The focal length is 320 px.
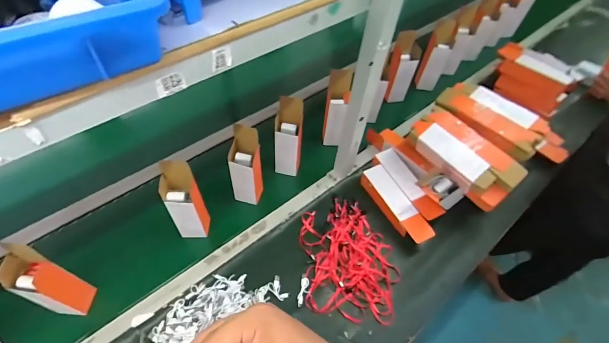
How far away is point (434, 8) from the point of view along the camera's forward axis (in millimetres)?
1659

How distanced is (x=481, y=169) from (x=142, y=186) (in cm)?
88.6

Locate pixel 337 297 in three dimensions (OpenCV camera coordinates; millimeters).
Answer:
(77, 293, 751)

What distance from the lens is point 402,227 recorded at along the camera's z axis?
82.7cm

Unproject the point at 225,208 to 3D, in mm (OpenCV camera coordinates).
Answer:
(-256, 118, 1043)

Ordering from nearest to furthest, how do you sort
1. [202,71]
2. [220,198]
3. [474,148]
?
1. [202,71]
2. [474,148]
3. [220,198]

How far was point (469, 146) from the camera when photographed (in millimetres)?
835

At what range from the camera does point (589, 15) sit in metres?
1.615

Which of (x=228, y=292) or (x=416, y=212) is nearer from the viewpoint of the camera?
(x=228, y=292)

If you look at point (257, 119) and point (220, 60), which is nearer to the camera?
point (220, 60)

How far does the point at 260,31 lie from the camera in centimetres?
45.5

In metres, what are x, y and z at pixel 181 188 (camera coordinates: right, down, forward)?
(-0.271, 0.037, 0.713)

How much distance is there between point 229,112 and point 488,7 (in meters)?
1.084

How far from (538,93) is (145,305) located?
4.265 feet

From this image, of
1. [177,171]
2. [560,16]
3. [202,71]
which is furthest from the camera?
[560,16]

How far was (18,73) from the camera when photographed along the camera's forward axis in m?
0.293

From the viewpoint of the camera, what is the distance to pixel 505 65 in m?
1.169

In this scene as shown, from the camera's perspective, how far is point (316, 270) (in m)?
0.795

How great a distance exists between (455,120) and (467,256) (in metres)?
0.361

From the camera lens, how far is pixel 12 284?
22.87 inches

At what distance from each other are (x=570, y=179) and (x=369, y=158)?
0.677 meters

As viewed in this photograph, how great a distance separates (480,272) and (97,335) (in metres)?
1.482
